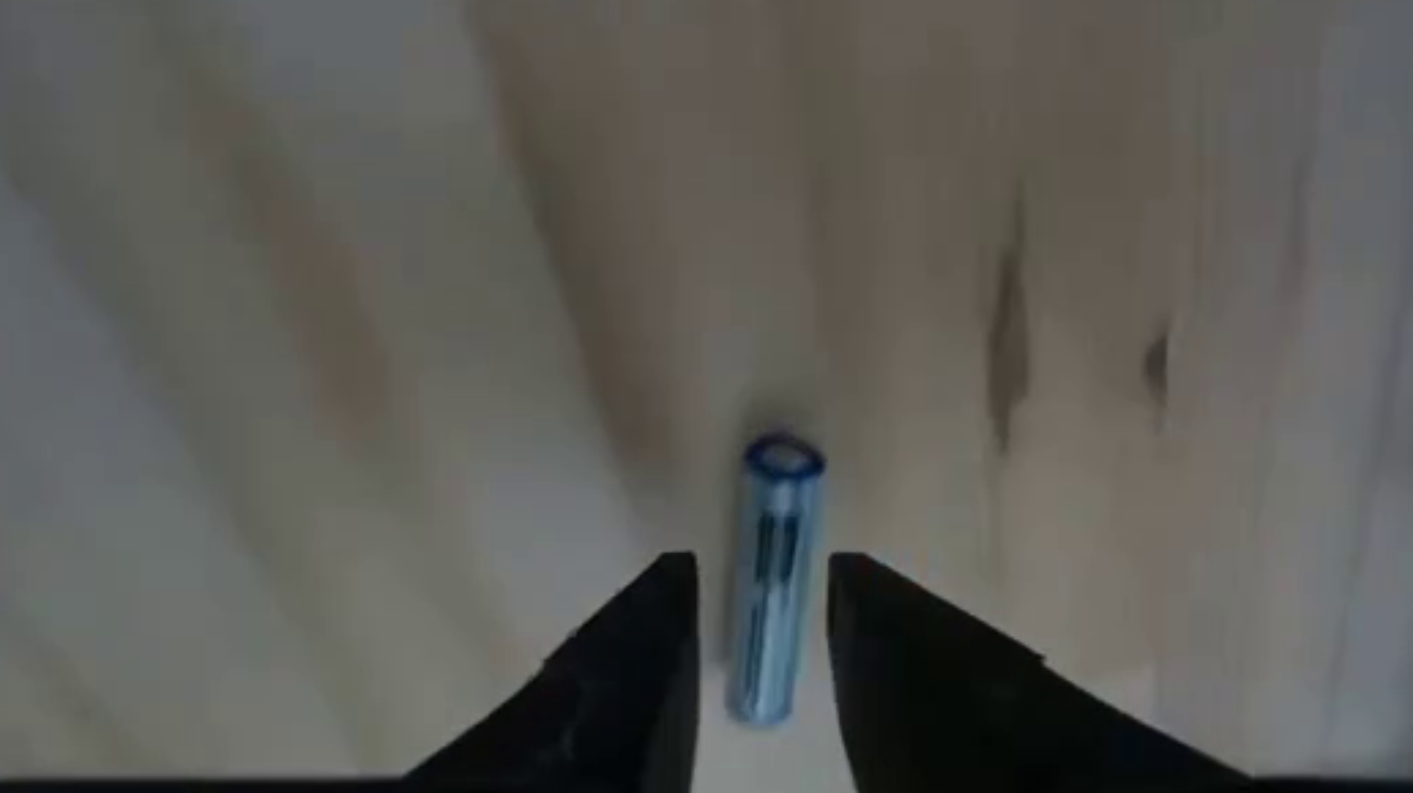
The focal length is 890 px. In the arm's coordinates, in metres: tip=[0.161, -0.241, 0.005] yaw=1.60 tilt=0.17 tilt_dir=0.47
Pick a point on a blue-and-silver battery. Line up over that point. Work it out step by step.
Blue-and-silver battery: pixel (777, 567)
Spot straight below the gripper: (746, 539)
Offset right in the picture ≈ 0.005 m
Offset up in the picture ≈ -0.004 m
Picture right, in the arm's axes = (cos(yaw), sin(yaw)) = (cos(1.60), sin(1.60)) = (-0.029, 1.000)
Picture up, in the arm's axes = (-sin(yaw), cos(yaw)) = (-1.000, -0.029)
Move = offset right · picture right + offset up · picture up = 0.005 · (-0.029, 1.000) + (-0.004) · (-1.000, -0.029) = (0.004, 0.005) m
New position = tip + move = (0.161, -0.241) + (0.004, 0.005) = (0.165, -0.236) m
Length of the move = √(0.004² + 0.005²) = 0.006 m
Lined up already (within 0.02 m)? 0.006 < 0.02, so yes
